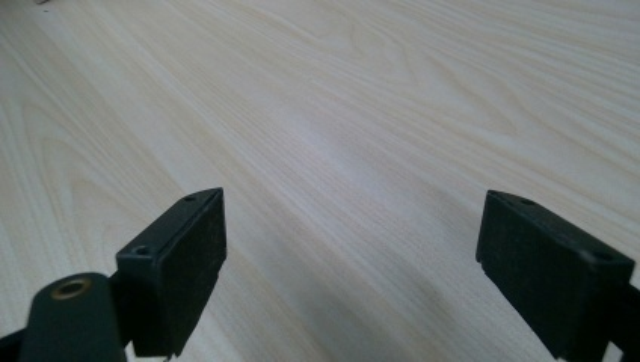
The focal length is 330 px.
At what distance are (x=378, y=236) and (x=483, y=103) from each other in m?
0.093

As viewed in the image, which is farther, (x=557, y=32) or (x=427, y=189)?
(x=557, y=32)

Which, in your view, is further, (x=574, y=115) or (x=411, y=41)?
(x=411, y=41)

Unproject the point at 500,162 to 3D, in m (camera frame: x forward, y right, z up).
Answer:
(0.151, 0.083, 0.009)

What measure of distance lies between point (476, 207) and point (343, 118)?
78mm

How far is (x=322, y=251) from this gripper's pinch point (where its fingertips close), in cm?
3.4

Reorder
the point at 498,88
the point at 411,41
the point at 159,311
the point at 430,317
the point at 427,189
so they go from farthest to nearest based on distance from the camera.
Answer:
the point at 411,41 > the point at 498,88 > the point at 427,189 > the point at 430,317 > the point at 159,311

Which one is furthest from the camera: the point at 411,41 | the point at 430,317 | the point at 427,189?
the point at 411,41

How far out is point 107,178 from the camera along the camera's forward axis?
167 millimetres

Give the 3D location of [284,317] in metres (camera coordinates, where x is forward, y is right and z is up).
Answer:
(0.125, -0.013, -0.052)

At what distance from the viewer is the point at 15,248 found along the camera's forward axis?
152mm

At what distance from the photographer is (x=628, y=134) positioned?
5.95 inches

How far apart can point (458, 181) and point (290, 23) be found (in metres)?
0.153

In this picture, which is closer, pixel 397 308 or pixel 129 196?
pixel 397 308

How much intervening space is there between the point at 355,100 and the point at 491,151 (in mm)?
73

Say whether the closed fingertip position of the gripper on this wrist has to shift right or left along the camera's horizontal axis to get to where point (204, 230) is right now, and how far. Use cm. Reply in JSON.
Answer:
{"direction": "left", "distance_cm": 3.8}

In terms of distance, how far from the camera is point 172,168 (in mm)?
167

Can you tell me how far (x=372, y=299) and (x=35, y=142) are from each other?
203 mm

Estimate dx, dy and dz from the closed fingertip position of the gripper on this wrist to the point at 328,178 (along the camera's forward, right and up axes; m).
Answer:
(0.042, -0.005, 0.008)

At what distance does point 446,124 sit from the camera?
0.165m

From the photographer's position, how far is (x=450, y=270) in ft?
0.419

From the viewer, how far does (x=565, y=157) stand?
0.148 meters

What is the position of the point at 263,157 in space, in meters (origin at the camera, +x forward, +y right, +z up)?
(0.165, -0.028, 0.012)

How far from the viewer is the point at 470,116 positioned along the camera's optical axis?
0.165 metres

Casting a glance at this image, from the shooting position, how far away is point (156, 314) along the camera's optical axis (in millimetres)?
64

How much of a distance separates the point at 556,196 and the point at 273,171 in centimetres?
12.5

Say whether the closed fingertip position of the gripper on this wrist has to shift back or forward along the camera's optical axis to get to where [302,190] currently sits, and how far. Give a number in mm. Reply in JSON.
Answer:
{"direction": "forward", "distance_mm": 40}
